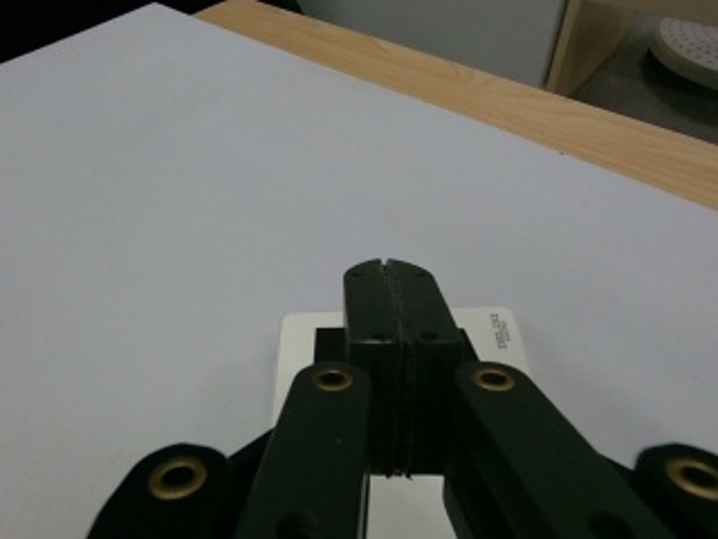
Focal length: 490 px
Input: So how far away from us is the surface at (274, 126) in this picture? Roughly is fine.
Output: Roughly 308 millimeters.
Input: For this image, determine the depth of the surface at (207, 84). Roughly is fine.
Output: It's roughly 348 millimeters from the lens.
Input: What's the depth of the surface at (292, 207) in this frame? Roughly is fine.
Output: Estimated at 255 millimeters.
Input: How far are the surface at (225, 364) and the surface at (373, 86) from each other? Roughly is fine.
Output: Best guess: 228 millimeters.
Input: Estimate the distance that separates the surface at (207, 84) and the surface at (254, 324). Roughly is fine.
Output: Around 221 millimeters.
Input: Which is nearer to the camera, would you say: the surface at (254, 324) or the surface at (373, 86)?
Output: The nearer one is the surface at (254, 324).
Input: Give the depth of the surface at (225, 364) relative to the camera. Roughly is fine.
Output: 193 millimeters or so.
